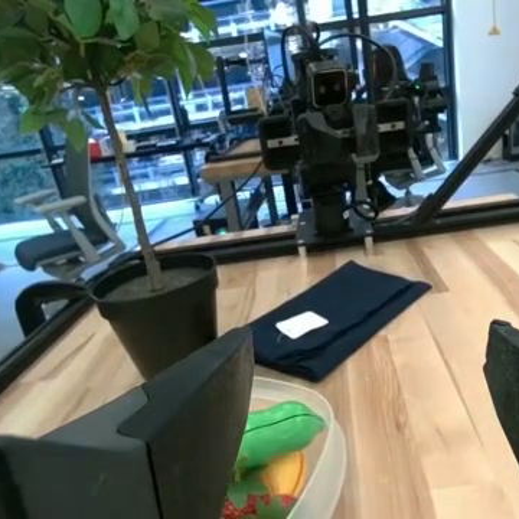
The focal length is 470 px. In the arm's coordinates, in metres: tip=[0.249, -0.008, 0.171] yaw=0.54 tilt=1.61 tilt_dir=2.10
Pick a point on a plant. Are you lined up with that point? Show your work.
Plant: pixel (52, 48)
Where the gripper would land if lowered vertically: below the image
Offset right in the image ≈ -0.207 m
Offset up in the image ≈ 0.300 m
Image right, in the arm's axes = (cos(yaw), sin(yaw)) = (cos(0.54), sin(0.54)) = (0.858, 0.514)
Image up, in the arm's axes = (-sin(yaw), cos(yaw)) = (-0.514, 0.858)
Move = offset right × image right + offset up × image up = -0.207 × (0.858, 0.514) + 0.300 × (-0.514, 0.858) = (-0.332, 0.151) m
New position = tip + move = (0.249, -0.008) + (-0.332, 0.151) = (-0.083, 0.143) m
Length of the move = √((-0.332)² + 0.151²) = 0.365 m
Lined up (within 0.02 m)? 0.365 ≥ 0.02, so no
